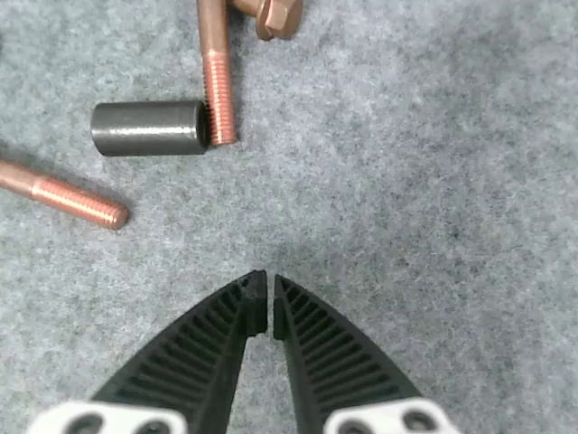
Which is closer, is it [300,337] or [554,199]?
[300,337]

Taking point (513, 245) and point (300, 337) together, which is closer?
point (300, 337)

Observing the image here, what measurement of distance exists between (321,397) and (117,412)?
1.53 inches

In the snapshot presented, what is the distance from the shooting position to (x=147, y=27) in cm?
15.0

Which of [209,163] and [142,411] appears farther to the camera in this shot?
[209,163]

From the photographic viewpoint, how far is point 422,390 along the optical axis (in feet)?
0.442

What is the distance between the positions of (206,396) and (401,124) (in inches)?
4.25

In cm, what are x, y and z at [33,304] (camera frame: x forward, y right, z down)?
(14.0, -9.1, 3.0)

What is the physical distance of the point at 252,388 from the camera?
136 millimetres

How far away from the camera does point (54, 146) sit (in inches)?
5.76

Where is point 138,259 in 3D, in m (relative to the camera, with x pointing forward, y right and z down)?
(0.142, -0.055, 0.015)

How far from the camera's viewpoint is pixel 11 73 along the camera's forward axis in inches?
5.89

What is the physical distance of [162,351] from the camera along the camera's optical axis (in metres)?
0.092

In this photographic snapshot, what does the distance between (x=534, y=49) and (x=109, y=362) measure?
0.184 m

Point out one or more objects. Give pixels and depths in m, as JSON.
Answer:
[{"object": "sleeve", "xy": [149, 128], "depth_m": 0.131}, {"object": "bolt", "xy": [213, 54], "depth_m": 0.135}]

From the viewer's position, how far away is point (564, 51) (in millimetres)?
146

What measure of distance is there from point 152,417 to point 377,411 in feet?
0.133

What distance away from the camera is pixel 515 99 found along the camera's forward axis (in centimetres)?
14.4
